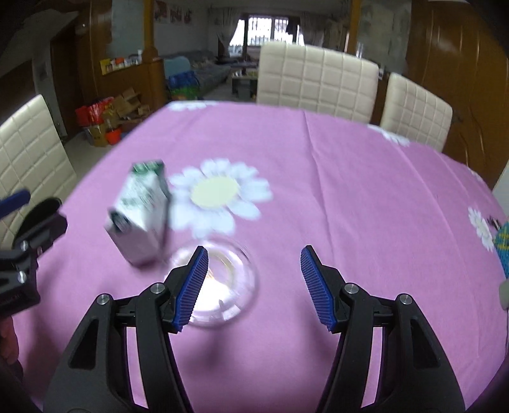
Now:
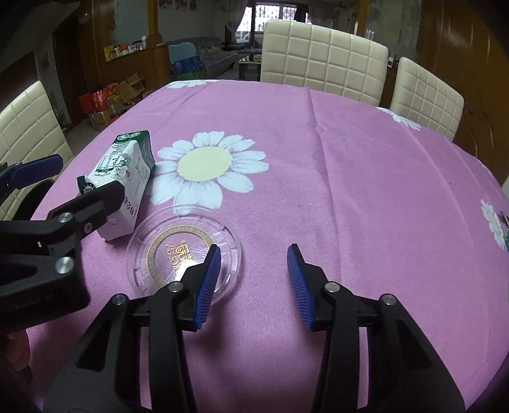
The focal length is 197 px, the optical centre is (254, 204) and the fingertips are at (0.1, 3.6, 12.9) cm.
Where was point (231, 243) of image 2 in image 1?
[246, 263]
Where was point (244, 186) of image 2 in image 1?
[252, 212]
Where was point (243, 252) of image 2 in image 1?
[257, 270]
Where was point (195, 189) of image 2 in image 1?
[210, 216]
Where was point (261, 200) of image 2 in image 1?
[268, 225]
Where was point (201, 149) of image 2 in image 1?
[212, 179]
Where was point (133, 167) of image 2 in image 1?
[155, 198]
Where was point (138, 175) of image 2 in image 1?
[159, 205]
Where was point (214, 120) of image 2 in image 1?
[218, 147]
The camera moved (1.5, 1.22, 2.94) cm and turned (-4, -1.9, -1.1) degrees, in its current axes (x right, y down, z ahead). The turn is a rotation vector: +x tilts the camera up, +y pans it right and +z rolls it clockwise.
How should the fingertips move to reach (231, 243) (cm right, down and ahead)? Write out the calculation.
Match in image 1: (246, 263)
Lens distortion: small
Without the rotation = (246, 263) rotated by (4, 1.9, 1.1) degrees = (252, 248)
Parallax in x = 252 - 231 = 21 px
Pixels from centre = 252 - 254 = -2 px
Depth = (focal length × move right - pixels from centre × move ahead) / parallax = (197 × 1.5 - (-2) × 2.94) / 21 = (295.5 - (-5.88)) / 21 = 301.38 / 21 = 14.4 cm
Right of the camera ≈ -1.7 cm
Down from the camera ≈ 3.0 cm
From the fingertips = (right, down, depth) - fingertips = (-1.7, 3.0, 14.4) - (0.1, 3.6, 12.9) = (-1.8, -0.6, 1.5) cm
Between the fingers? no
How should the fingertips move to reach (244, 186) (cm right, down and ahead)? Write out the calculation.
Match in image 1: (252, 212)
Lens distortion: small
Without the rotation = (252, 212) rotated by (4, 1.9, 1.1) degrees = (259, 198)
Parallax in x = 259 - 244 = 15 px
Pixels from centre = 259 - 254 = 5 px
Depth = (focal length × move right - pixels from centre × move ahead) / parallax = (197 × 1.5 - 5 × 2.94) / 15 = (295.5 - 14.7) / 15 = 280.8 / 15 = 18.7 cm
Right of the camera = (x - centre x) × depth / focal length = (244 - 254) × 18.7 / 197 = -0.9 cm
Down from the camera = (y - centre y) × depth / focal length = (186 - 204) × 18.7 / 197 = -1.7 cm
From the fingertips = (right, down, depth) - fingertips = (-0.9, -1.7, 18.7) - (0.1, 3.6, 12.9) = (-1.0, -5.3, 5.8) cm
Between the fingers? no
